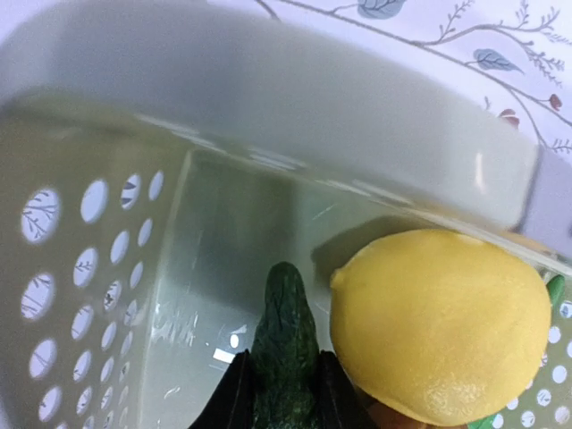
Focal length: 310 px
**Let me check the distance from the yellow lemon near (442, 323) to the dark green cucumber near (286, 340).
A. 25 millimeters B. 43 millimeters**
B

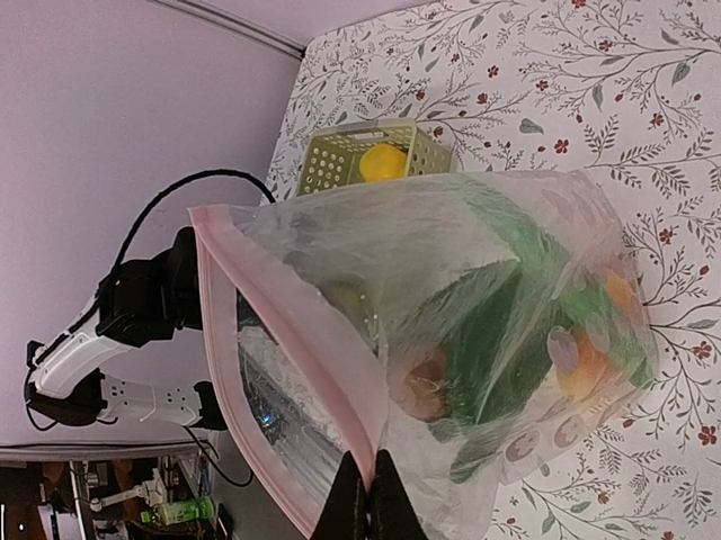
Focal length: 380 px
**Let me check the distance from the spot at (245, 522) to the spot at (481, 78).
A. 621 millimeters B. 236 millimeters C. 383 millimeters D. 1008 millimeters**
D

